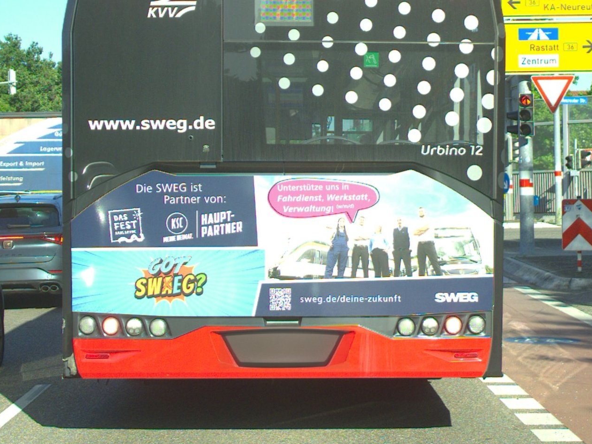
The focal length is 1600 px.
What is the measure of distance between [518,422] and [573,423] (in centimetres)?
35

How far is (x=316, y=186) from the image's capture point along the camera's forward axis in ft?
30.3

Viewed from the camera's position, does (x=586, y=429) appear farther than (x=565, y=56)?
No

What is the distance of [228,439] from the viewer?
377 inches

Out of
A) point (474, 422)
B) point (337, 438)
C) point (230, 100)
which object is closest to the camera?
point (230, 100)

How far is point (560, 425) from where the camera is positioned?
1020 centimetres

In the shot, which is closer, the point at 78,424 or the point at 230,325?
the point at 230,325

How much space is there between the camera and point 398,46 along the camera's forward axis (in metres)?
9.03

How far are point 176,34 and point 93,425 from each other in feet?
8.65

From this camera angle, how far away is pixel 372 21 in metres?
9.02

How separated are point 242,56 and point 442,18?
1145 millimetres

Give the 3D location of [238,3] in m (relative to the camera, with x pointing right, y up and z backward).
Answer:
(-0.32, 1.22, -9.01)

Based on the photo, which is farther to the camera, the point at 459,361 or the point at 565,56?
the point at 565,56

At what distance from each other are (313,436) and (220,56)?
2.39m

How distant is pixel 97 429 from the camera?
10.1 m

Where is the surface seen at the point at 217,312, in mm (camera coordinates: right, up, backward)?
(-445, -511, -9083)

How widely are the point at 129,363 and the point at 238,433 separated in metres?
1.03

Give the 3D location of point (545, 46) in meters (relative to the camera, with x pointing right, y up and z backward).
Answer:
(4.78, 3.34, -30.55)

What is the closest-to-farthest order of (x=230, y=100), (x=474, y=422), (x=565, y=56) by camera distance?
(x=230, y=100) < (x=474, y=422) < (x=565, y=56)

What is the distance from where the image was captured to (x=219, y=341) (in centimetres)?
909

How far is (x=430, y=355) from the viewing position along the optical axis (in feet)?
29.8

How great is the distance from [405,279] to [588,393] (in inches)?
125

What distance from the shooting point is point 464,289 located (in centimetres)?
909
